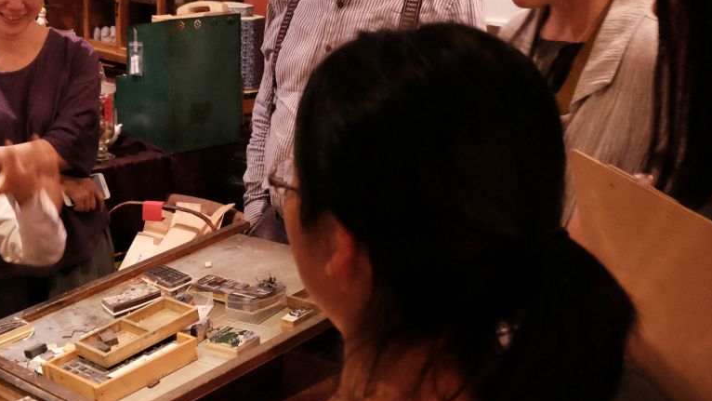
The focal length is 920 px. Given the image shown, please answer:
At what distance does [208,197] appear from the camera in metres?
3.79

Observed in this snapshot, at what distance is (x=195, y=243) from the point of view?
2271mm

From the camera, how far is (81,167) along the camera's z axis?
2.59 metres

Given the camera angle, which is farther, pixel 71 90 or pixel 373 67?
pixel 71 90

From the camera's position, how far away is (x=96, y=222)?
2.54 meters

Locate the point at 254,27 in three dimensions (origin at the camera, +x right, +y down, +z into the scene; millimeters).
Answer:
(-468, -790, 4146)

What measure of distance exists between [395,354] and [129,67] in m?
2.99

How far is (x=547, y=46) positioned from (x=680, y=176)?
3.01ft

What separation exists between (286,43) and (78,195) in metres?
0.74

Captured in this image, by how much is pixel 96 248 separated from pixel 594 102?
1.46 meters

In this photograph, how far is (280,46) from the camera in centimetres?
267

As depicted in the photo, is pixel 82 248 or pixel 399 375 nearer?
pixel 399 375

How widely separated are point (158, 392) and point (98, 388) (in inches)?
4.5

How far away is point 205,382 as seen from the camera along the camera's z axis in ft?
5.31

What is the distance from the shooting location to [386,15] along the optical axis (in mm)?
2472

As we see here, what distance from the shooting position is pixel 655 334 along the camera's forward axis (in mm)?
1017

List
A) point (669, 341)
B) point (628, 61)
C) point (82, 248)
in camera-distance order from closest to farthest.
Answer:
point (669, 341), point (628, 61), point (82, 248)

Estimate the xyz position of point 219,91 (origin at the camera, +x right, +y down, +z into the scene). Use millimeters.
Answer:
(-565, -449, 3736)

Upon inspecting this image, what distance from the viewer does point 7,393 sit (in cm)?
156

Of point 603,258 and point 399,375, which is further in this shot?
point 603,258

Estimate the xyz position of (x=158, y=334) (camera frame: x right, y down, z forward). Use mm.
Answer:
(-374, 253, 1701)

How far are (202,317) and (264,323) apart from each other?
0.13 meters

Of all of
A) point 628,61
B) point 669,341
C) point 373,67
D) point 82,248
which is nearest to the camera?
point 373,67
